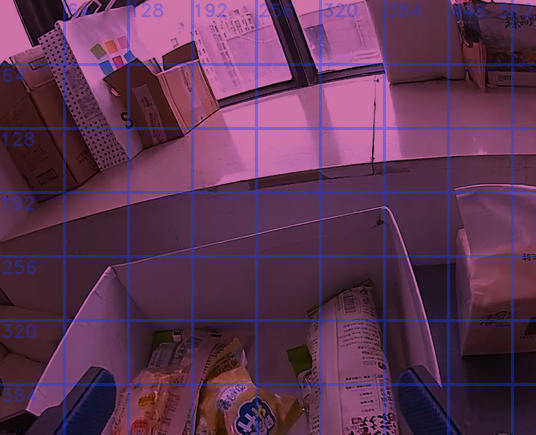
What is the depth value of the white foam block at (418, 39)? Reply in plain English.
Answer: Somewhere near 21.0 inches.
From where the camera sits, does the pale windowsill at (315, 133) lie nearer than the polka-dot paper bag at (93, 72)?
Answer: yes
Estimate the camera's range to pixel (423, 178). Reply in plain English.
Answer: It's about 12.4 inches away.
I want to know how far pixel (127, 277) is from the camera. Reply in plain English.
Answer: It's 13.3 inches away.
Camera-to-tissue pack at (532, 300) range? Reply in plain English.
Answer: Approximately 7.6 inches.
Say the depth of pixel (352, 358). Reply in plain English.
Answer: Roughly 8.7 inches.
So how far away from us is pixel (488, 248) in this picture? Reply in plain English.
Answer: The camera is 9.2 inches from pixel (488, 248).
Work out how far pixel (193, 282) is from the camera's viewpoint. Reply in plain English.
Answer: Roughly 12.9 inches from the viewpoint.
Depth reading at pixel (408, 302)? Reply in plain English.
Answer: That's 8.4 inches.
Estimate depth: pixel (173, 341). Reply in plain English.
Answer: Pixel (173, 341) sits about 14.2 inches away.
